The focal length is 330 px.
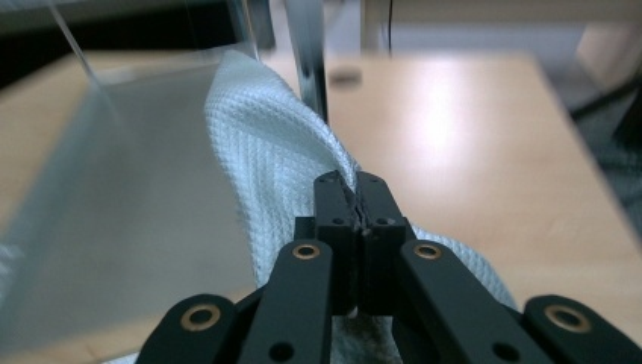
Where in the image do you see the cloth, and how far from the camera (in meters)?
[265, 144], 0.122 meters

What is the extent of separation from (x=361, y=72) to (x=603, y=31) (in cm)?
187.9

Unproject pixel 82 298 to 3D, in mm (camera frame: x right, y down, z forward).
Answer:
(-172, 84, 236)

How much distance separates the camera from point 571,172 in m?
0.285

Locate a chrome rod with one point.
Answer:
[308,52]

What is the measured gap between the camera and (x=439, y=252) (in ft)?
0.232

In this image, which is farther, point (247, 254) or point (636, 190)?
point (636, 190)

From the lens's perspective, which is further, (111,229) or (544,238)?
(111,229)

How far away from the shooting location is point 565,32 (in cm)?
190.6

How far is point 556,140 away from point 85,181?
475mm

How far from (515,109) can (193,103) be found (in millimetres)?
395

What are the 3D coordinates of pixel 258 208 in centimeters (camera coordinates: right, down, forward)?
(-2.0, 0.9, 10.8)

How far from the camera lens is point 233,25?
1585 millimetres

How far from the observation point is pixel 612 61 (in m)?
1.531

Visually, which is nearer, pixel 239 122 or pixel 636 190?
pixel 239 122

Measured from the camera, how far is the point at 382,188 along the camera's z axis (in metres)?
0.094

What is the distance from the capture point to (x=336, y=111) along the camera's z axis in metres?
0.391

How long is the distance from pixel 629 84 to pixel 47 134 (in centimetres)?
162.6

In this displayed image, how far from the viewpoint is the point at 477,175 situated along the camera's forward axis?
291mm
